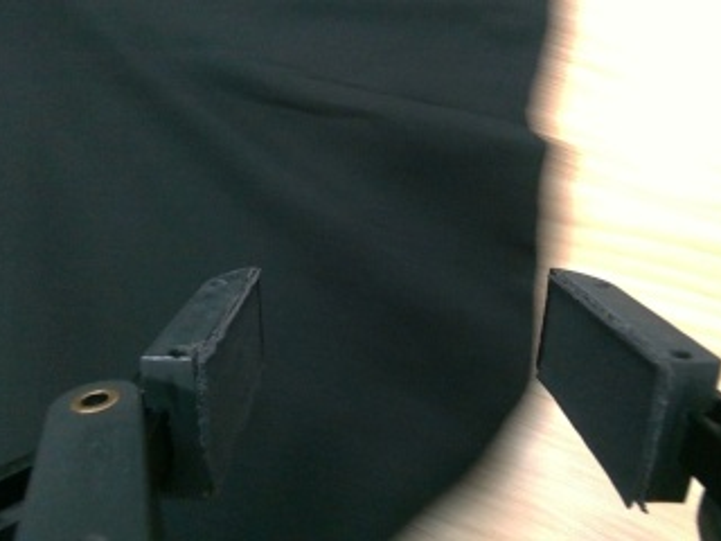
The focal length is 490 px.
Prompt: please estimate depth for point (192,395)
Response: 6.9 centimetres

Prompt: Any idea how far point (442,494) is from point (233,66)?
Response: 21.1 centimetres

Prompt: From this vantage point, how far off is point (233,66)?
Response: 23.8 centimetres

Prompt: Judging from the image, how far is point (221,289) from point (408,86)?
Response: 16.4 centimetres

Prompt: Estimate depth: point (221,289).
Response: 9.1 centimetres

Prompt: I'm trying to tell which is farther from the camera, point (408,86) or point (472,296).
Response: point (408,86)

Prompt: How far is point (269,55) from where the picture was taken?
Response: 23.8 centimetres

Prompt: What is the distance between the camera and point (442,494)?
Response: 17.5 centimetres

